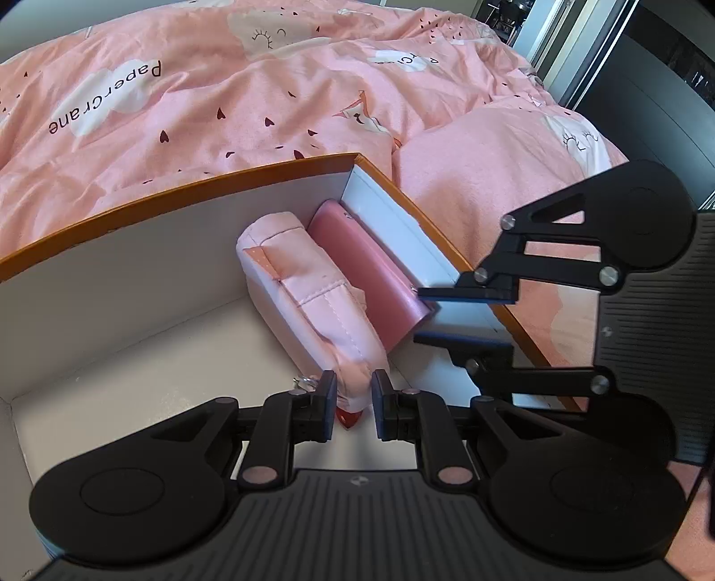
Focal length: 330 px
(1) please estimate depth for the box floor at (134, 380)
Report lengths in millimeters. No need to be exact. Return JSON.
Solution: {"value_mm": 183}
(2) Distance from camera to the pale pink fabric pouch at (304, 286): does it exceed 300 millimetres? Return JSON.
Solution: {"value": false}
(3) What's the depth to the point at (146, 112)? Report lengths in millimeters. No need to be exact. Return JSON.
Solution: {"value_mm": 293}
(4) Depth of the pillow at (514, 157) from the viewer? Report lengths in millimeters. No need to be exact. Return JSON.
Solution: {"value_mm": 286}
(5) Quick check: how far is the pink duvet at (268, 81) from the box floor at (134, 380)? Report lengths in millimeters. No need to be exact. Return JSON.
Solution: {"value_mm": 366}
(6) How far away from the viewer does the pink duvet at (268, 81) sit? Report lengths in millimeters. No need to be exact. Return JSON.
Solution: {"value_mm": 342}
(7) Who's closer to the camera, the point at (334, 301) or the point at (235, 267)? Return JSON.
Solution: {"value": "point at (334, 301)"}
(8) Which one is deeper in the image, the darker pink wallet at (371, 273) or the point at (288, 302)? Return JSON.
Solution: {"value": "darker pink wallet at (371, 273)"}
